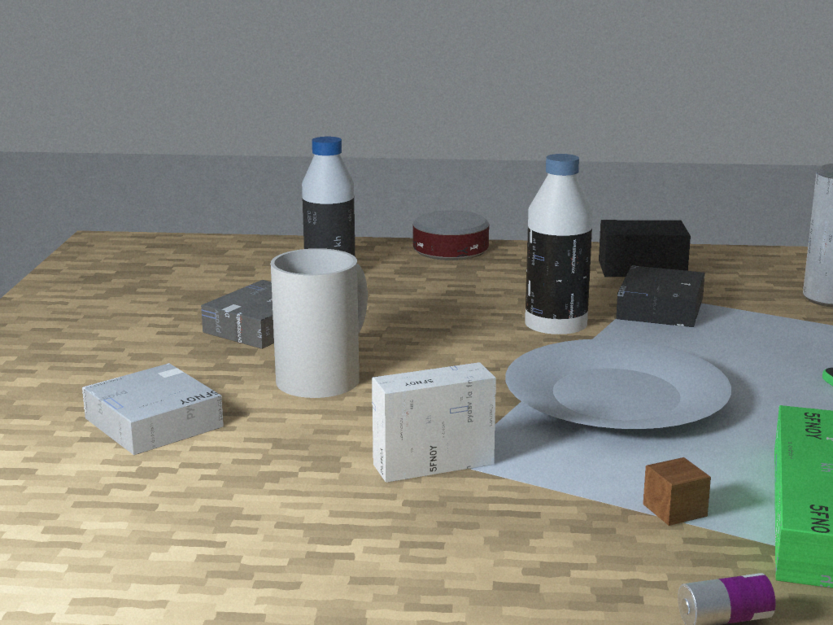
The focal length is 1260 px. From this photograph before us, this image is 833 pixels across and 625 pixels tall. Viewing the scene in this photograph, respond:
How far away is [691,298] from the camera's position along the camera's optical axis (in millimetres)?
1185

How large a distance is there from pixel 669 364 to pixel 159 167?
467.5 cm

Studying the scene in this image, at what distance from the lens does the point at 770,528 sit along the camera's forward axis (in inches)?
33.23

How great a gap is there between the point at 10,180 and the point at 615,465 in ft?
15.726

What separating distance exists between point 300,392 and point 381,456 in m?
0.158

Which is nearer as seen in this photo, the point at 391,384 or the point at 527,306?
the point at 391,384

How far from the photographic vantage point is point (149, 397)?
97.6 centimetres

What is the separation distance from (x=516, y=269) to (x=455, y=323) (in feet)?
0.574

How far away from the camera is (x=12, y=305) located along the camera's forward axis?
1.251 metres

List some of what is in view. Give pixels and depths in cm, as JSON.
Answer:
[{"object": "box", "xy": [660, 296], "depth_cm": 119.1}, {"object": "block", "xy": [676, 491], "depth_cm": 83.9}]

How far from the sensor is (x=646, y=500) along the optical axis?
0.869 meters

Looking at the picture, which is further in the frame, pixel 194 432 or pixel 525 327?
pixel 525 327

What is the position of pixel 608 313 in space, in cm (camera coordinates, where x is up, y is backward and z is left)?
(-0.1, -122.7, -18.6)

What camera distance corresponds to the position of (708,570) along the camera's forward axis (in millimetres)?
797

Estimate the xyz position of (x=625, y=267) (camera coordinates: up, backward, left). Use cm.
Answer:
(4.7, -132.5, -21.9)

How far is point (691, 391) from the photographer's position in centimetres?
103.4

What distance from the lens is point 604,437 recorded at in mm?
973
